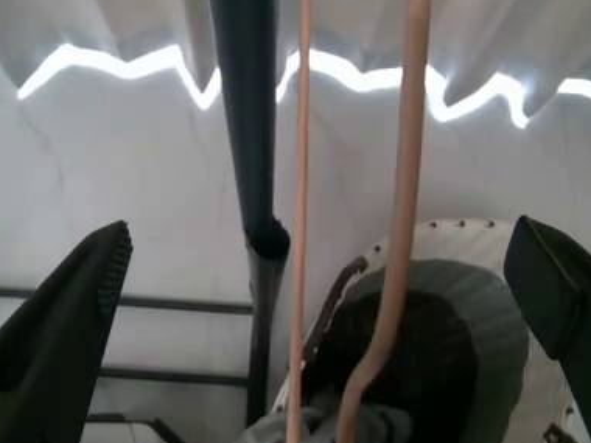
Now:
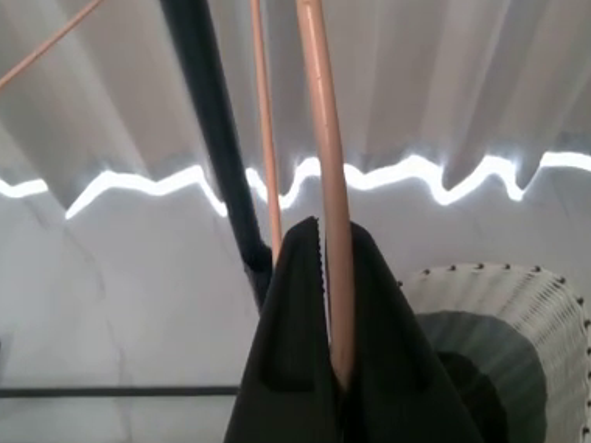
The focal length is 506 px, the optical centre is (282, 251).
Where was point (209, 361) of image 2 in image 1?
[181, 273]
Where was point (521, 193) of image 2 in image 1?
[526, 120]
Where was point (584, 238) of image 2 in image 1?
[579, 179]
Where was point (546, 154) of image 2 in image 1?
[565, 81]
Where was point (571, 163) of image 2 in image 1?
[583, 92]
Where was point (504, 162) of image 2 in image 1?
[514, 83]
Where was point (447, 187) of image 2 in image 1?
[448, 102]
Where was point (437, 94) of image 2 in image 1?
out of view
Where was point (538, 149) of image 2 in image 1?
[558, 75]
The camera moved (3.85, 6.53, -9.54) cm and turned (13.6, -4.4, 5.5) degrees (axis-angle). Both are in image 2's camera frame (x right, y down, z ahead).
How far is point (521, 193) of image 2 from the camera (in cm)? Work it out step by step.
Match in image 1: (526, 120)
Lens distortion: small
Without the rotation = (526, 120) rotated by (-13.6, 4.4, -5.5) degrees = (557, 216)
Disparity in x = 557 - 521 = 36 px
Pixels from centre = 557 - 282 = 275 px
Depth = (focal length · move right - pixels from centre · move ahead) / disparity = (506 · 3.85 - 275 · (-9.54)) / 36 = (1948.1 - (-2623.5)) / 36 = 4571.6 / 36 = 127.0 cm
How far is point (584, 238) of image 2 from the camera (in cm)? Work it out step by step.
Match in image 1: (579, 179)
Lens distortion: small
Without the rotation = (579, 179) rotated by (-13.6, 4.4, -5.5) degrees = (627, 268)
Disparity in x = 627 - 584 = 43 px
Pixels from centre = 627 - 282 = 345 px
Depth = (focal length · move right - pixels from centre · move ahead) / disparity = (506 · 3.85 - 345 · (-9.54)) / 43 = (1948.1 - (-3291.3)) / 43 = 5239.4 / 43 = 121.8 cm
